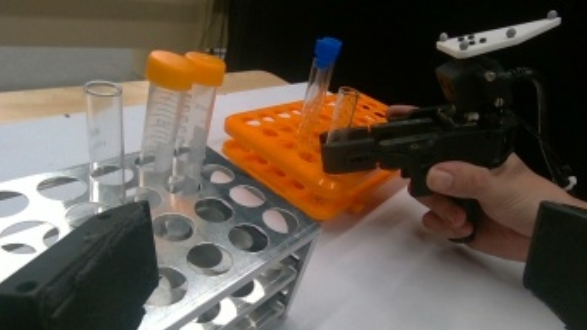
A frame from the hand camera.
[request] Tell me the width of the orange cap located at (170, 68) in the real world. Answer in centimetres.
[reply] Approximately 2.1 cm
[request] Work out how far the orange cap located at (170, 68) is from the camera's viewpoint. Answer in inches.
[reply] Approximately 6.5 in
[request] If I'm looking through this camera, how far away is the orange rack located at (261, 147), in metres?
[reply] Approximately 0.312 m
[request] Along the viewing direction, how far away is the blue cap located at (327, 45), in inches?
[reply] Approximately 11.7 in
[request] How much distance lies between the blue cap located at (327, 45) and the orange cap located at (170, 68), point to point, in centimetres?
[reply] Approximately 16.8 cm
